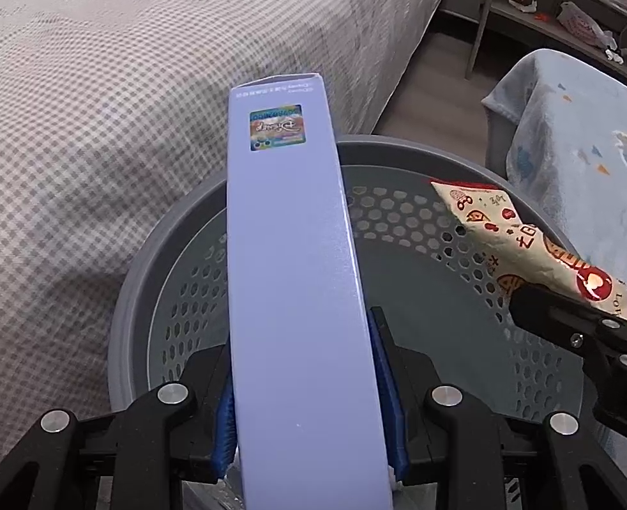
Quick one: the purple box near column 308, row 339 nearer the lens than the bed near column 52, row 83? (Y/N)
Y
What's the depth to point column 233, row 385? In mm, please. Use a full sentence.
From where the picture was taken, point column 233, row 385 is about 83 mm away.
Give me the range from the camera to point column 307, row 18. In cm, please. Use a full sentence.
The depth of point column 307, row 18 is 32.6 cm.
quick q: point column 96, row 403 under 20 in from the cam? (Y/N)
Y
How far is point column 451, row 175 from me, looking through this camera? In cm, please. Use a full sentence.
The camera is separated from point column 451, row 175 by 24.5 cm.
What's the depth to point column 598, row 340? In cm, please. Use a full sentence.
Point column 598, row 340 is at a depth of 10.2 cm.
